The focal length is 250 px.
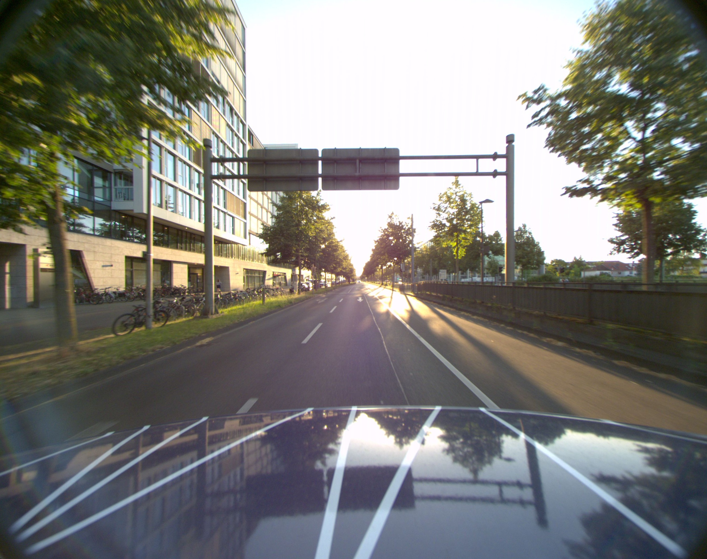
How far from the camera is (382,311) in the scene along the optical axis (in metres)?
12.7

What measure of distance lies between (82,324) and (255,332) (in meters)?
8.36

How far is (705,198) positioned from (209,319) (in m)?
13.5

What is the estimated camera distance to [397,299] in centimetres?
2029

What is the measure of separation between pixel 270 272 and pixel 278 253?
30.2 metres

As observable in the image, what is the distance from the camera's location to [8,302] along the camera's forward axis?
14243 mm

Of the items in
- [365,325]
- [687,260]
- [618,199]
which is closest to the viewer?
[618,199]

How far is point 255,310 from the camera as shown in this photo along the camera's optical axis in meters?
12.9

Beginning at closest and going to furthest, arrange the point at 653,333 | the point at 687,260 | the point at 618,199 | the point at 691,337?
the point at 691,337, the point at 653,333, the point at 618,199, the point at 687,260

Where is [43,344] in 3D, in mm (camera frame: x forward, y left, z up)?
(7547, 9458, -1879)

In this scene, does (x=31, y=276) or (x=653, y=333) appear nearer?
(x=653, y=333)

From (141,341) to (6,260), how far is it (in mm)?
16275

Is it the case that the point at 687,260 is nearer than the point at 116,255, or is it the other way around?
the point at 116,255

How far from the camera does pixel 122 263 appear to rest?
781 inches

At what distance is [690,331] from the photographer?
3950 millimetres

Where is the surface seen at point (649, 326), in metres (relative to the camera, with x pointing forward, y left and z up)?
(4.53, -5.38, -0.81)

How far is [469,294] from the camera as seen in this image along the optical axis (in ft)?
39.5

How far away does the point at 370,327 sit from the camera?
8.70 m

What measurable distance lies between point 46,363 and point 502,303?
12.3 metres

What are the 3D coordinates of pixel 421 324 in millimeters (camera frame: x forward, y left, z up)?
(9057, -2408, -1546)

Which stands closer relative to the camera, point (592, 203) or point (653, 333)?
point (653, 333)

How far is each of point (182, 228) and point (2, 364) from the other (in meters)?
24.0

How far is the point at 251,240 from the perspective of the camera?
4409cm
